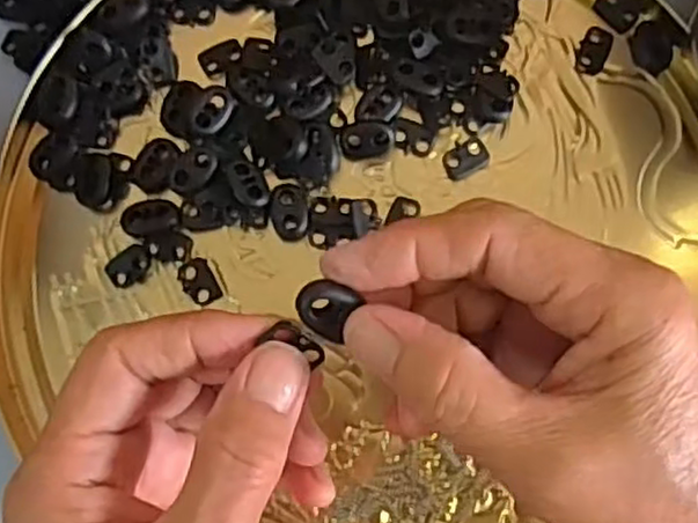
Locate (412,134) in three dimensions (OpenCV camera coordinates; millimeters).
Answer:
(26, -51, 325)

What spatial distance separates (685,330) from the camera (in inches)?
7.45

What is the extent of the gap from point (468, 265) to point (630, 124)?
6.18 inches

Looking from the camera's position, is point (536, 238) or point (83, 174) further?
point (83, 174)

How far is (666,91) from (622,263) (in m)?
0.156

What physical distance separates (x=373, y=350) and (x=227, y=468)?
0.154 ft

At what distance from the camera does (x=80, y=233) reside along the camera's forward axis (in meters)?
0.328

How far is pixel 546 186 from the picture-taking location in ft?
1.040

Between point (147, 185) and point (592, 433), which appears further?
point (147, 185)

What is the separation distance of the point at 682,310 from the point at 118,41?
0.242 metres

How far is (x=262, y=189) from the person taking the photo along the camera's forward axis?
316 mm

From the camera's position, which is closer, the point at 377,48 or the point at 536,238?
the point at 536,238

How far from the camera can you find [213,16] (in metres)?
0.341

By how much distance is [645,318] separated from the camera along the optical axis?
0.612 ft

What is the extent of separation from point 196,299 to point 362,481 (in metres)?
0.097

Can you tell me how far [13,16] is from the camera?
345 millimetres

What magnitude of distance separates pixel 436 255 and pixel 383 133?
0.411ft

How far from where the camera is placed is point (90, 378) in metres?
0.208

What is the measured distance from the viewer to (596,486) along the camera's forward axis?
187 mm

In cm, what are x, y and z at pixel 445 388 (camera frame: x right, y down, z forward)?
(2.4, 3.1, 19.4)

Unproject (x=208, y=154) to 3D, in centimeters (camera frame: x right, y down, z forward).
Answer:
(-5.4, -4.2, 32.0)
